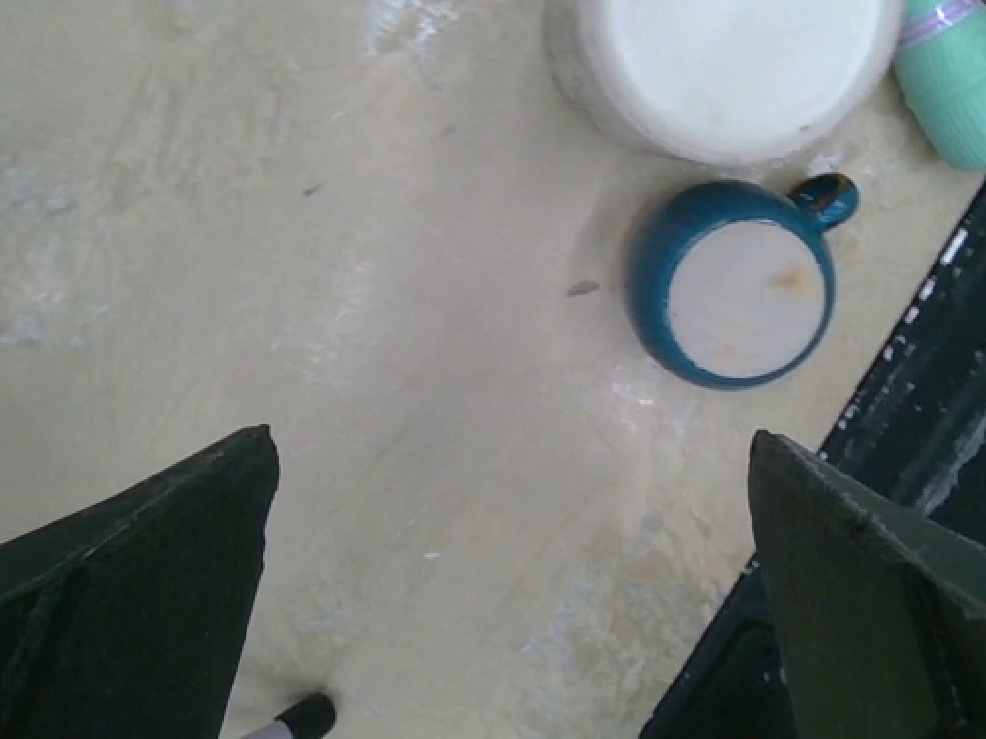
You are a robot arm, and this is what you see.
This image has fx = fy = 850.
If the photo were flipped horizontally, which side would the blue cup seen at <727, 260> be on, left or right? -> left
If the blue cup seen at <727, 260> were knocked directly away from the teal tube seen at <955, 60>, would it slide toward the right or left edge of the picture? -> left
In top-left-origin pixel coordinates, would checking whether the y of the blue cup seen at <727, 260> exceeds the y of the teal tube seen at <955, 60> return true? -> yes
